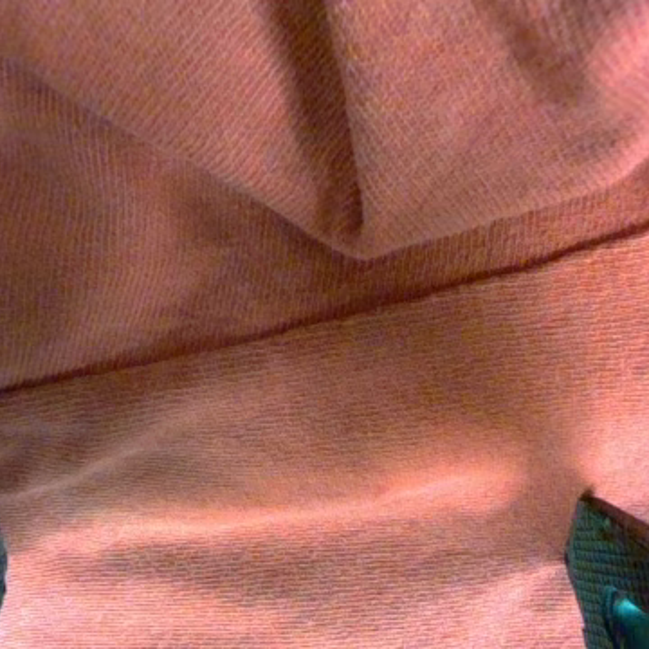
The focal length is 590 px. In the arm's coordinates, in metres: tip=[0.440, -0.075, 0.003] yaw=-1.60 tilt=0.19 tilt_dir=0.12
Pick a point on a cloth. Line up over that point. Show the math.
Cloth: pixel (307, 361)
Where the gripper would land: (285, 522)
Error right in the image ≈ 0.003 m
Error up in the image ≈ 0.029 m
Image right, in the arm's axes = (cos(yaw), sin(yaw)) = (cos(-1.60), sin(-1.60)) = (-0.029, -1.000)
Image up, in the arm's axes = (-sin(yaw), cos(yaw)) = (1.000, -0.029)
Move = error right × image right + error up × image up = 0.003 × (-0.029, -1.000) + 0.029 × (1.000, -0.029) = (0.029, -0.004) m
Goal = tip + move = (0.440, -0.075) + (0.029, -0.004) = (0.469, -0.079) m
Length of the move = √(0.029² + (-0.004)²) = 0.029 m
Lined up before the move (within 0.02 m)? 0.029 ≥ 0.02, so no
